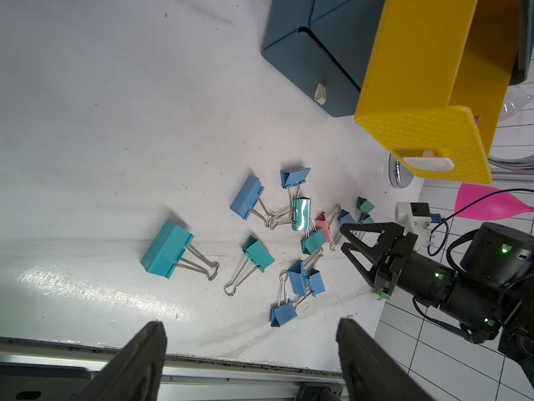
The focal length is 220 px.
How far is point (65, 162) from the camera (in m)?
0.189
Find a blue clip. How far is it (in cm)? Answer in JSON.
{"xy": [292, 177], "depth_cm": 35.0}
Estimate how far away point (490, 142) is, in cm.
24.8
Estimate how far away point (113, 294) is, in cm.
22.6
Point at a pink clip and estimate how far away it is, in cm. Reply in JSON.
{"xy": [321, 222], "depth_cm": 41.9}
